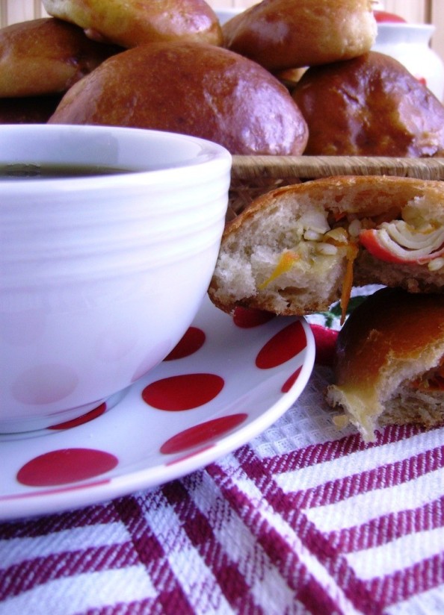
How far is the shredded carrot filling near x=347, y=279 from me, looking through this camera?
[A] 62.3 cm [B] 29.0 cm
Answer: [B]
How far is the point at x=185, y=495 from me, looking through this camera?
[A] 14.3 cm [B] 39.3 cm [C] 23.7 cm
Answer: [C]
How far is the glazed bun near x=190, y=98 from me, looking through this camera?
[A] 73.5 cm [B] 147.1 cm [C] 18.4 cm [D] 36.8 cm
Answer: [D]
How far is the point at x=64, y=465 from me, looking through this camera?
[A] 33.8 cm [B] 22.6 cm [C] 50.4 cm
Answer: [B]
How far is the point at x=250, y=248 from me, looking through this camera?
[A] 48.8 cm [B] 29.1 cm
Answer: [B]
